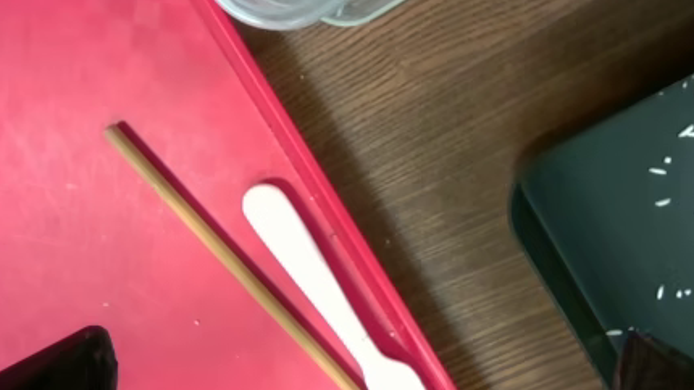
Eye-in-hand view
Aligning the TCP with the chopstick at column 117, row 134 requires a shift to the left.
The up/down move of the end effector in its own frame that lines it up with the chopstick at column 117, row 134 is 20 mm down.
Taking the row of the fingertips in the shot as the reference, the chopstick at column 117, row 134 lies above it.
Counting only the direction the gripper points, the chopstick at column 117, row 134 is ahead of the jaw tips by 161 mm.
